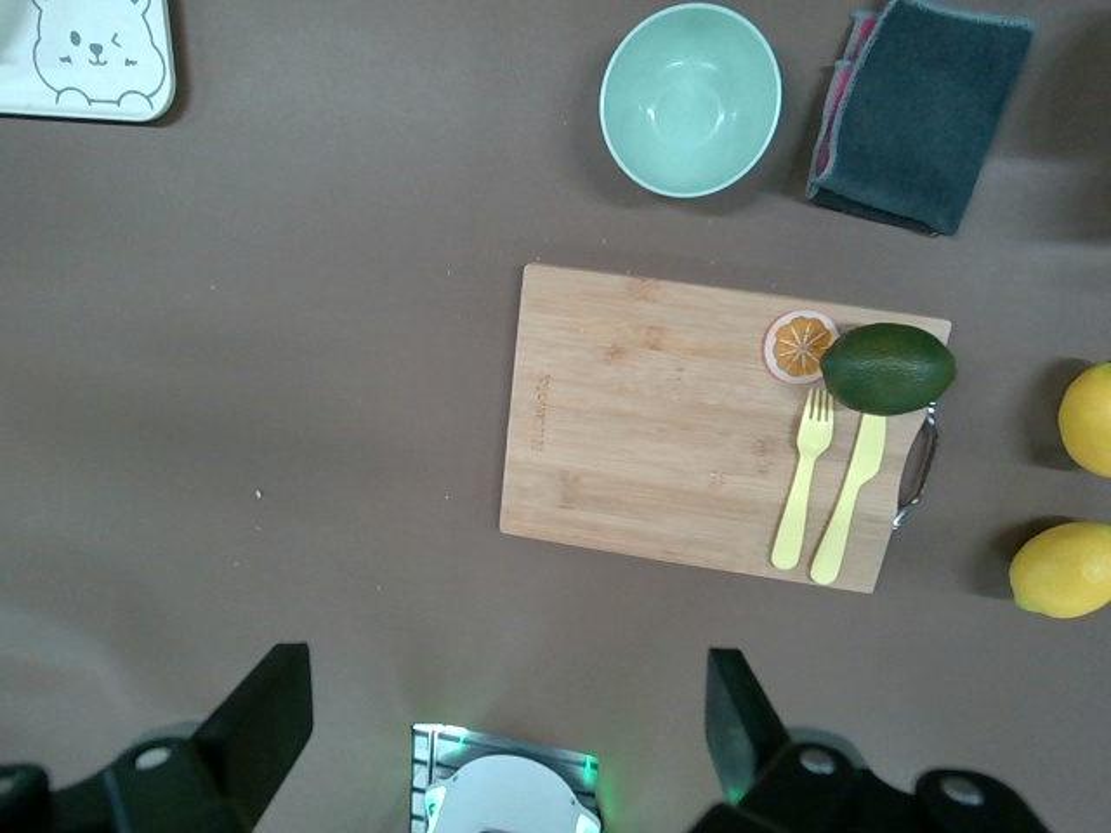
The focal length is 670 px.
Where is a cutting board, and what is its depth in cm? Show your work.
Location: (650, 446)
Edge pixels: (698, 565), (738, 290)
Span in pixels = √((738 - 698)² + (565 - 290)²) = 278 px
True span ≈ 23.7 cm
Depth = focal length × true span / span in pixels = 670 × 23.7 / 278 = 57.1 cm
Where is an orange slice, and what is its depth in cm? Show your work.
Location: (801, 337)
Edge pixels: (783, 378), (812, 311)
Span in pixels = √((812 - 783)² + (378 - 311)²) = 73 px
True span ≈ 5.5 cm
Depth = focal length × true span / span in pixels = 670 × 5.5 / 73 = 50.5 cm
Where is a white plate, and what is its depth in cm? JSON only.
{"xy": [78, 59], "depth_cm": 54.6}
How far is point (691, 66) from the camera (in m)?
0.469
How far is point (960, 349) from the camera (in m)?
0.517
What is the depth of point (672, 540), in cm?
58.3
